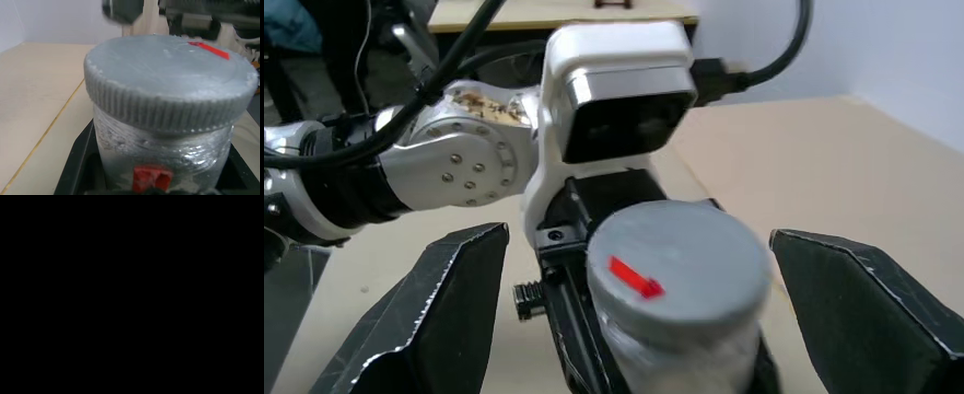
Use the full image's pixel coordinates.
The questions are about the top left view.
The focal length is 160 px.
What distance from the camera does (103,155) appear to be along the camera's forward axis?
0.061 m

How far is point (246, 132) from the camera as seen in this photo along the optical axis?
0.290 meters

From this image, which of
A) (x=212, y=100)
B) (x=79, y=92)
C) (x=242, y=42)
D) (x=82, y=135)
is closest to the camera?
(x=212, y=100)

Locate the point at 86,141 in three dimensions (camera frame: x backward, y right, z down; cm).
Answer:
(-6.7, -1.8, 1.8)

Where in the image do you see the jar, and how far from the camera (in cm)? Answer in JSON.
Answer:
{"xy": [162, 150], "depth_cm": 5.9}

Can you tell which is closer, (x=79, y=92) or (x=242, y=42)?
(x=242, y=42)

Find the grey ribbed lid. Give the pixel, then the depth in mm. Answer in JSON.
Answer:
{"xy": [170, 81], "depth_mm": 54}

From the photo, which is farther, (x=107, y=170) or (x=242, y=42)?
(x=242, y=42)

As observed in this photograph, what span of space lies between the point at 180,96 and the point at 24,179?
0.849 ft

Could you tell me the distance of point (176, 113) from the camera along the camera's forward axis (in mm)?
51

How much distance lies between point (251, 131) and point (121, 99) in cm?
33.4

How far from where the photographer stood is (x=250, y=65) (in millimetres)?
64

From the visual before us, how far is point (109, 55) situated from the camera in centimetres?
6.7

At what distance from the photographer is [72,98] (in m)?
0.373

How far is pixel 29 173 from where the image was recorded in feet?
0.740

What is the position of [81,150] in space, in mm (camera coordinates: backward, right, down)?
(-63, -19, 21)

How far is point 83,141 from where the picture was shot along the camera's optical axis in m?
0.067

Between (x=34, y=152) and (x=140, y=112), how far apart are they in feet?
0.874
